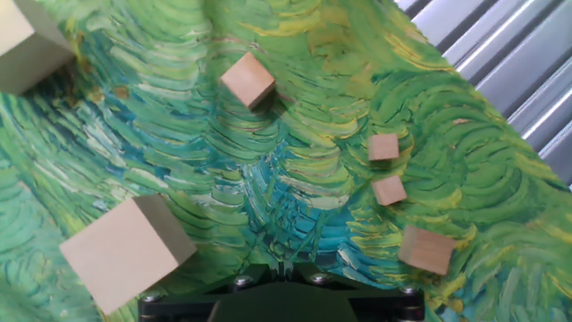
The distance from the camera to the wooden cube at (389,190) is 32.0 cm.
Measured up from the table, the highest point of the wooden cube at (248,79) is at 2.9 cm.
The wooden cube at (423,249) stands 2.7 cm high.
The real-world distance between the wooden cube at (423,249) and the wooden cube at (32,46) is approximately 32.4 cm.
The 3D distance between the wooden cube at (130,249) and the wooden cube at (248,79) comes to 14.9 cm.
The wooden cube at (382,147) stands 1.9 cm high.
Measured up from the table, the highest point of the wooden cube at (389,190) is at 1.8 cm.
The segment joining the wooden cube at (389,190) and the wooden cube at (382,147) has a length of 3.5 cm.
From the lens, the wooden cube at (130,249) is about 27.7 cm away.
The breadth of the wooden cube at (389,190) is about 2.2 cm.
